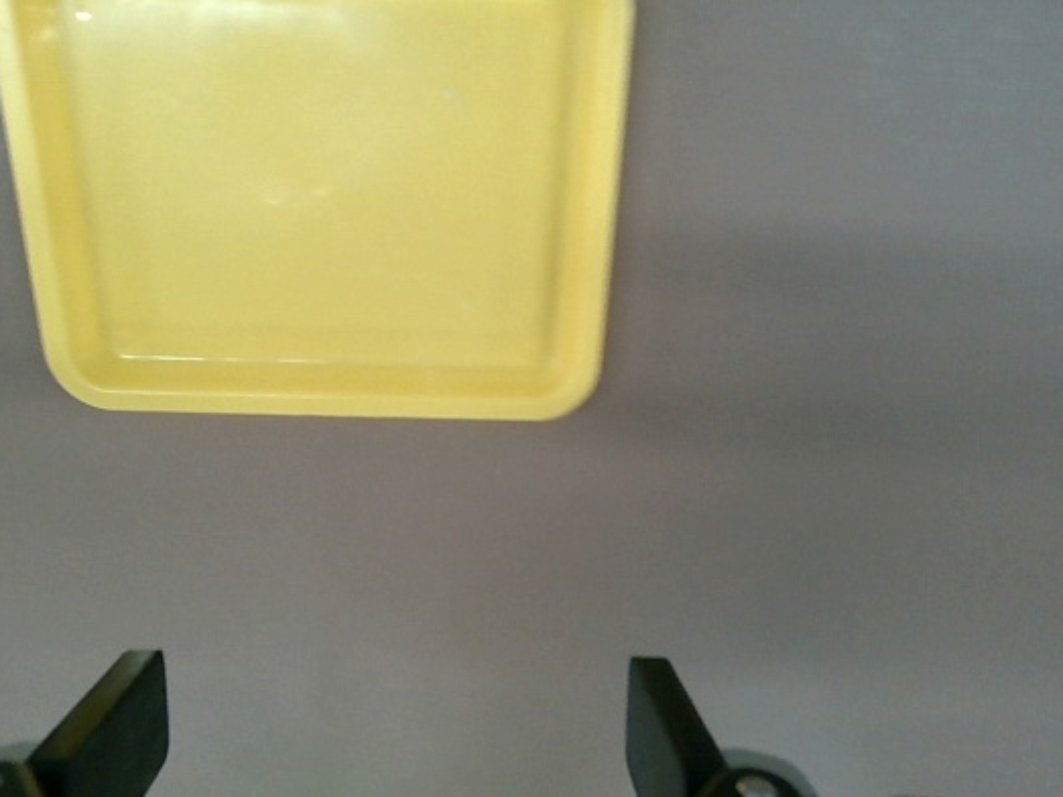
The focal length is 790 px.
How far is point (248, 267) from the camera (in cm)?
48.0
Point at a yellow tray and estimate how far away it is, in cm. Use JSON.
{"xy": [318, 157], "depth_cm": 45.7}
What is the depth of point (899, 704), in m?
0.59
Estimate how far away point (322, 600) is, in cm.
56.6
